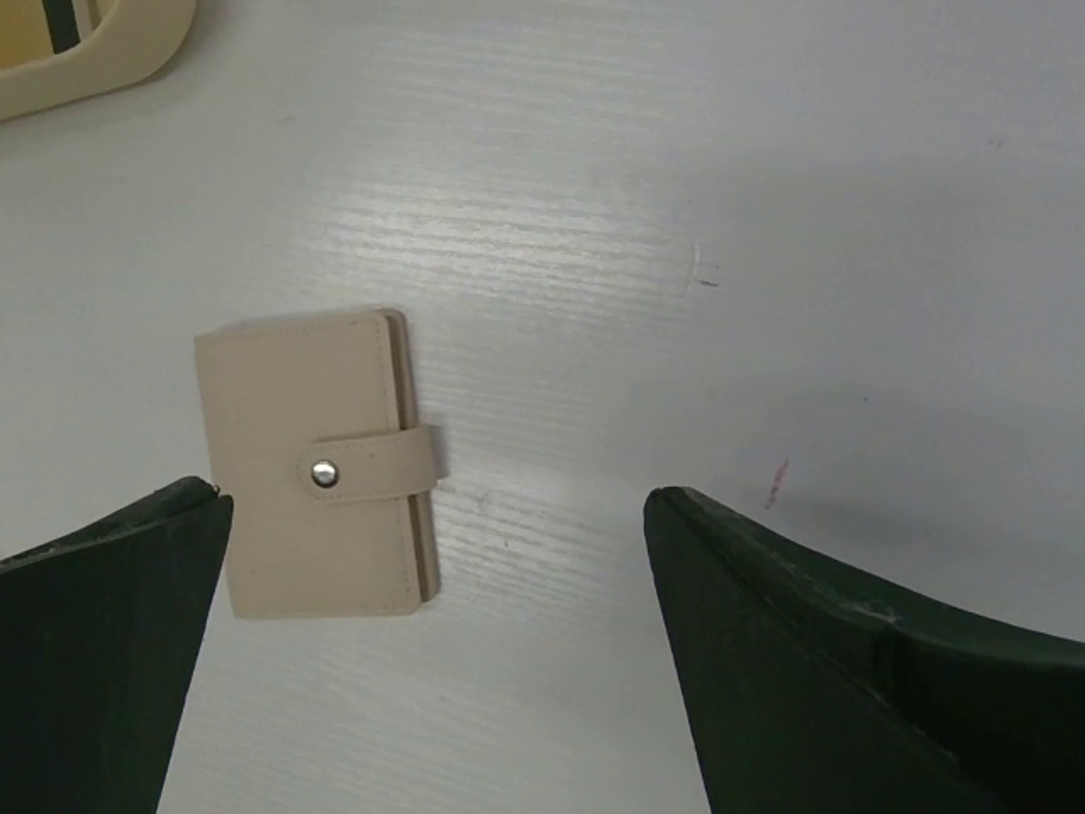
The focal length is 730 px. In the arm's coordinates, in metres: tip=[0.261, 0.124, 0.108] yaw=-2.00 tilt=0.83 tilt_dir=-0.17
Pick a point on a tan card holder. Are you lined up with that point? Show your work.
Tan card holder: at (322, 458)
Where the gripper would land if it went straight down: (519, 434)
Offset right in the picture ~ -0.065 m
Offset up in the picture ~ -0.010 m
Picture right, in the arm's axes = (cos(yaw), sin(yaw)) = (cos(-2.00), sin(-2.00)) = (-0.416, -0.909)
Picture up, in the arm's axes = (-sin(yaw), cos(yaw)) = (0.909, -0.416)
Move = offset right * picture right + offset up * picture up = -0.065 * (-0.416, -0.909) + (-0.010) * (0.909, -0.416) = (0.018, 0.063) m
Target = tip + move = (0.261, 0.124) + (0.018, 0.063) = (0.279, 0.187) m
Distance to move = sqrt(0.018**2 + 0.063**2) = 0.066 m
Lined up (within 0.02 m)? 0.066 >= 0.02, so no
